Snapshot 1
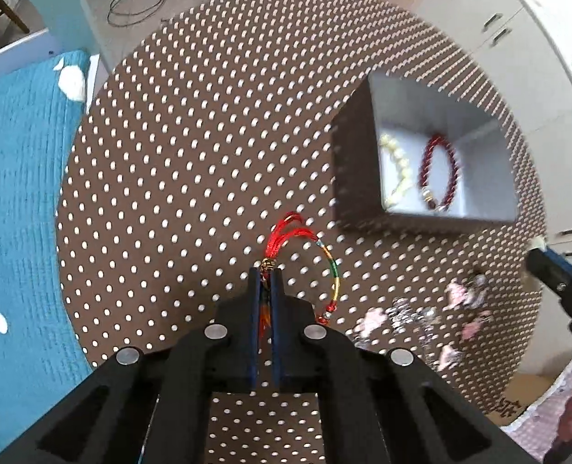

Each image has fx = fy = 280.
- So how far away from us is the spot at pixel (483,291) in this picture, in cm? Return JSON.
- {"answer_cm": 23.6}
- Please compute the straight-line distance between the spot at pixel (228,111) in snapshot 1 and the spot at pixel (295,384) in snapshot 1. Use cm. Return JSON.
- {"answer_cm": 19.1}
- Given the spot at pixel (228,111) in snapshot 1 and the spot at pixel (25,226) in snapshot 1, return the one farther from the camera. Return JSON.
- {"answer": "spot at pixel (25,226) in snapshot 1"}
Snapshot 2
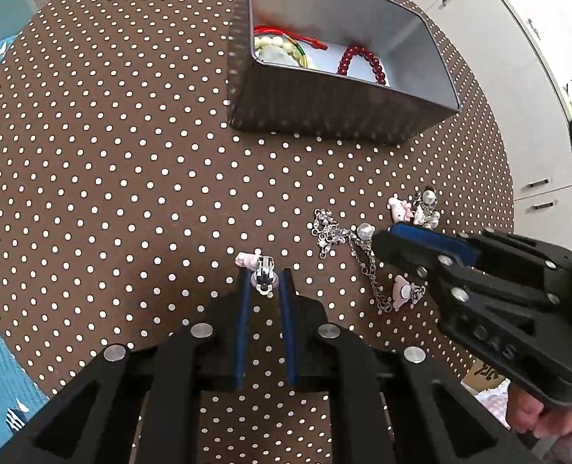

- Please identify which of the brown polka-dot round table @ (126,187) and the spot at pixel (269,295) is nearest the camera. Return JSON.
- {"answer": "brown polka-dot round table @ (126,187)"}
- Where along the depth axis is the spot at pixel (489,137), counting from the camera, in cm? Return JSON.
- {"answer_cm": 33.1}
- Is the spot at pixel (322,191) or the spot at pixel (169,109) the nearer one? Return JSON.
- {"answer": "spot at pixel (169,109)"}
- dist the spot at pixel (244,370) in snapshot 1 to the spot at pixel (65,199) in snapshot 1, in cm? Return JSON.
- {"answer_cm": 18.6}
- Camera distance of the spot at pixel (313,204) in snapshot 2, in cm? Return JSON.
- {"answer_cm": 21.1}
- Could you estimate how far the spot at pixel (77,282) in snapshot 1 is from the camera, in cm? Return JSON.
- {"answer_cm": 15.7}
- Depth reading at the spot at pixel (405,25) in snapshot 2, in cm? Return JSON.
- {"answer_cm": 20.6}
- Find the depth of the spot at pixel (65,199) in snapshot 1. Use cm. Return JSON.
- {"answer_cm": 16.0}
